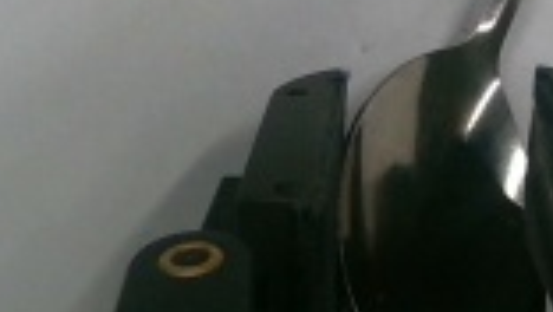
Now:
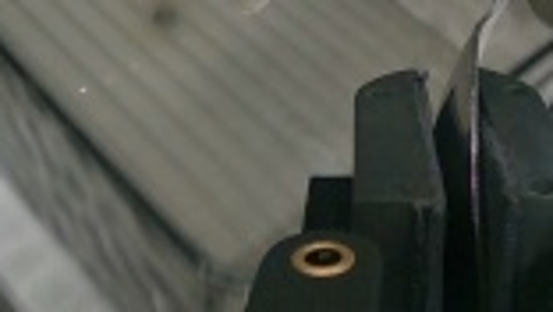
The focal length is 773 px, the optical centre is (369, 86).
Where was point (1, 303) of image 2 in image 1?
out of view
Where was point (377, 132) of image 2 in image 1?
on the gripper
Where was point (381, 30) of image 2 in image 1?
out of view
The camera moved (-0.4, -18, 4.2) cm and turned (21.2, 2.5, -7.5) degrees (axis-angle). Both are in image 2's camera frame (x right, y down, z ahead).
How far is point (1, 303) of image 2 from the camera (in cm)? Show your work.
In image 1: out of view, so can't triangulate
Depth by eye ≈ 19.8 cm
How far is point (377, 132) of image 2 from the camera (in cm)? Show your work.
In image 1: it moves with the camera, so can't triangulate
Depth by eye ≈ 9.4 cm
